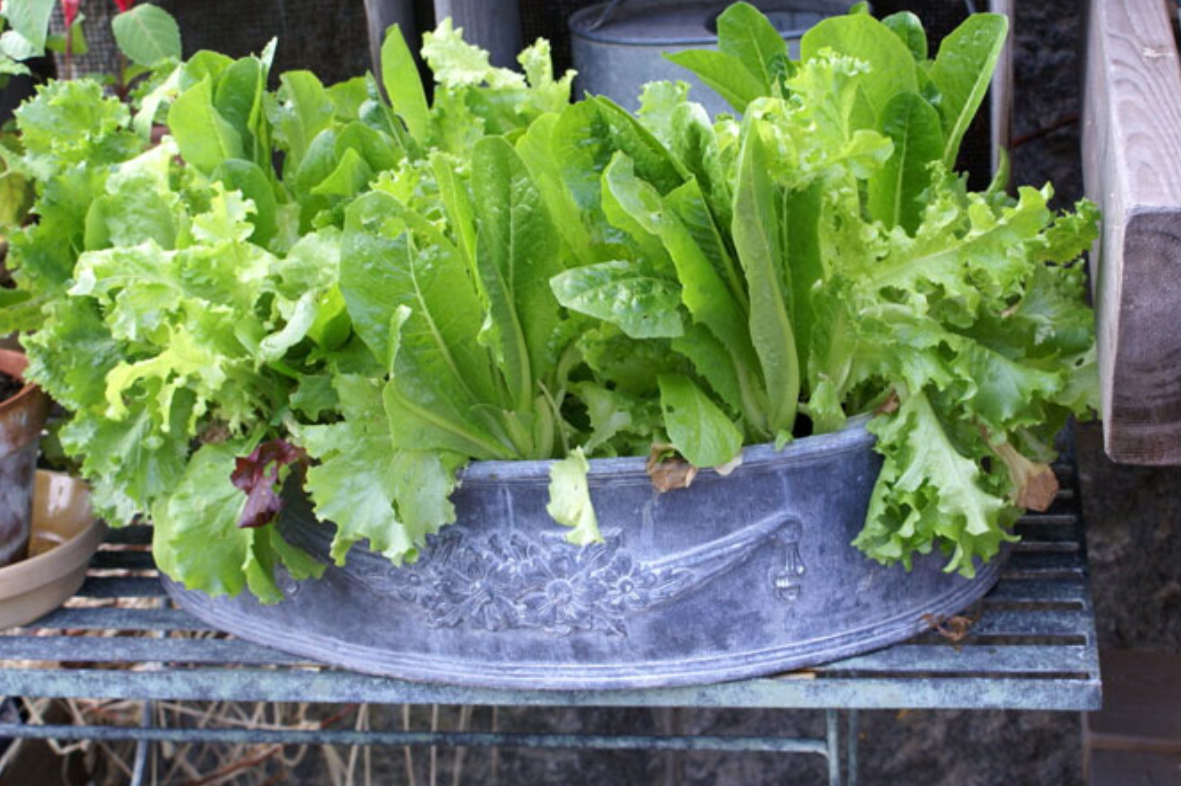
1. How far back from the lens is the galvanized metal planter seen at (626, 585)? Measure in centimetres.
123.7 centimetres
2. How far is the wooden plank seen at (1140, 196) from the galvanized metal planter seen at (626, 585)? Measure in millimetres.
344 millimetres
